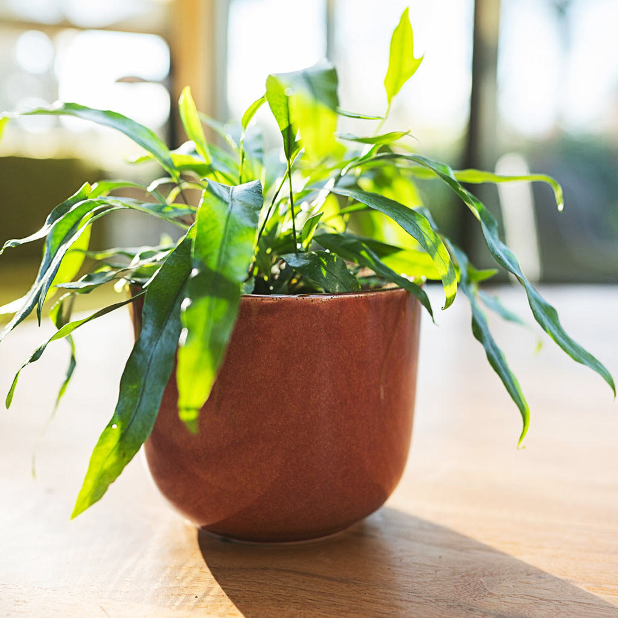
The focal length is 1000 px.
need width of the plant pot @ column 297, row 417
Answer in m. ~0.155 m.
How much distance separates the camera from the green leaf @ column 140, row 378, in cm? ~44.3 cm.
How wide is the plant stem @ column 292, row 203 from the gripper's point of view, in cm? ~0.2 cm.
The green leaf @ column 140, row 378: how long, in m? ~0.139 m.
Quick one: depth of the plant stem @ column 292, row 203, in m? ~0.476 m.
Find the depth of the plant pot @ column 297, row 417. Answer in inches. ~19.1 in.
